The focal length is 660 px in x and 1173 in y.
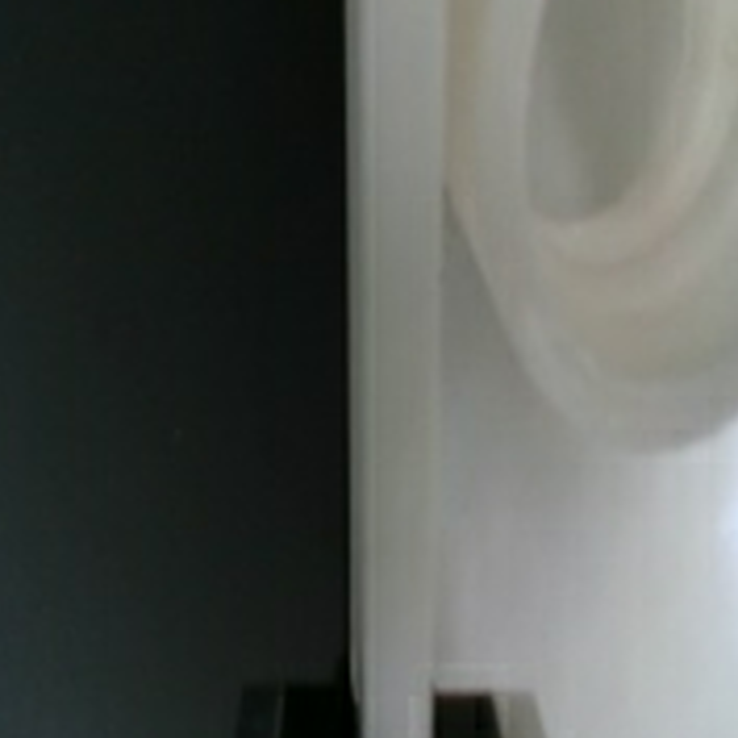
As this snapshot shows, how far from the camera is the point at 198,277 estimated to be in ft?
0.332

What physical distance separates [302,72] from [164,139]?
0.021 metres

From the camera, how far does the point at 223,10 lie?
0.306 ft

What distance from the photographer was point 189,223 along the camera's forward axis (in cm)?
9.9

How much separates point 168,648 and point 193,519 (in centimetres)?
1.5

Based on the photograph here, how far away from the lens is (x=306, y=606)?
0.367 ft

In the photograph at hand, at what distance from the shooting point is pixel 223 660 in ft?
0.375

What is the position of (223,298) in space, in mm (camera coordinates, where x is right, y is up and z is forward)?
(-23, 6, 102)

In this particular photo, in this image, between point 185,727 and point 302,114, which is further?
point 185,727

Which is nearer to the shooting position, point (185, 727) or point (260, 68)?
point (260, 68)

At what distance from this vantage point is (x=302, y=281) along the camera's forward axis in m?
0.101

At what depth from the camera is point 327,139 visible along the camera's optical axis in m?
0.096

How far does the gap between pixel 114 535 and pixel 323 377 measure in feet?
0.129

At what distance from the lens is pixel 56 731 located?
0.118 metres

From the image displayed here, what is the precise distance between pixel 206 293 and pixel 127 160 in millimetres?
16

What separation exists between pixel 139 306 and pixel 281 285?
23 mm

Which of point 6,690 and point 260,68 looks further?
point 6,690

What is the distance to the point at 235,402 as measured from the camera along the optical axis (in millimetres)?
105

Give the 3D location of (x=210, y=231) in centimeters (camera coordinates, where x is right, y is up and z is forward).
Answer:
(-2.4, 1.2, 10.0)

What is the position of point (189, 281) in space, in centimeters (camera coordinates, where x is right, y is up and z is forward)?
(-2.8, 0.8, 10.1)
